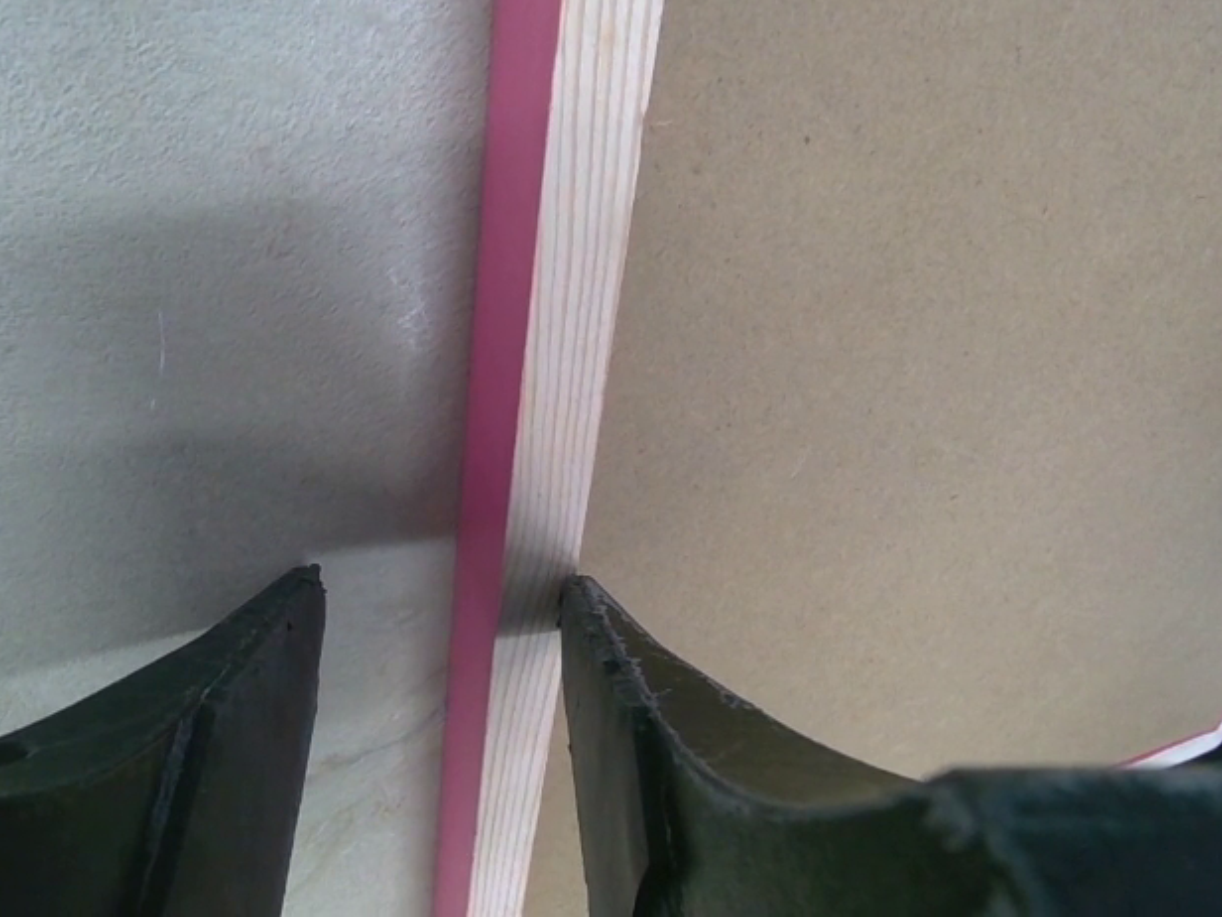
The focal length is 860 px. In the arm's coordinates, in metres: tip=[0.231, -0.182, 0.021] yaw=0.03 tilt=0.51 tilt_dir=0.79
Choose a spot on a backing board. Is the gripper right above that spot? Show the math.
Backing board: at (984, 362)
Where the gripper would land: (422, 555)
Gap right in the picture ≈ 0.133 m
Gap up in the picture ≈ 0.019 m
Picture right, in the arm's axes = (cos(yaw), sin(yaw)) = (cos(0.03), sin(0.03)) = (1.000, 0.030)
Picture up, in the arm's axes = (-sin(yaw), cos(yaw)) = (-0.030, 1.000)
Move = gap right * picture right + gap up * picture up = 0.133 * (1.000, 0.030) + 0.019 * (-0.030, 1.000) = (0.132, 0.023) m
Goal = tip + move = (0.231, -0.182) + (0.132, 0.023) = (0.363, -0.159) m
Distance to move = sqrt(0.132^2 + 0.023^2) = 0.134 m
Lined up (within 0.02 m)? 0.134 >= 0.02, so no
